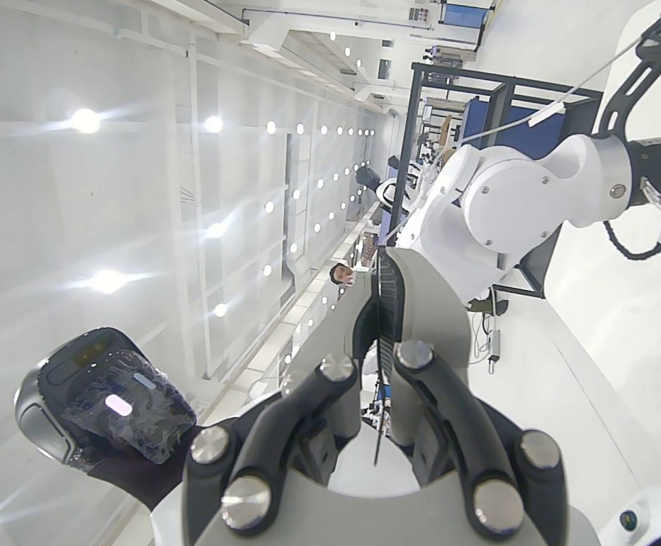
Operator: How long would a straight line from the spot at (596, 352) to the spot at (543, 371) be (feet)? Format: JSON
Robot: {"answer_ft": 5.8}
Operator: How long would a straight line from the spot at (517, 387) to the spot at (426, 513) be (feet)? Format: JSON
Robot: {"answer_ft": 8.9}
Operator: How long would a straight line from the spot at (258, 32) to the spot at (565, 69) be (feet)? Format: JSON
Robot: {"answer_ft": 14.3}
Operator: Please report the distance between the lens and the spot at (543, 371). (Unit: feet) Format: JSON
Robot: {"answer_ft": 6.4}
Operator: From the camera's point of view, is the spot at (426, 513) more than 0.08 feet away? Format: JSON
Robot: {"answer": true}
Operator: Between the spot at (517, 387) and the spot at (258, 32), how much farther out is the latter (feet)? Format: JSON
Robot: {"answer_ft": 8.8}
Operator: Which one's nearer, the spot at (354, 93) or the spot at (596, 352)? Format: JSON
Robot: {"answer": "spot at (596, 352)"}
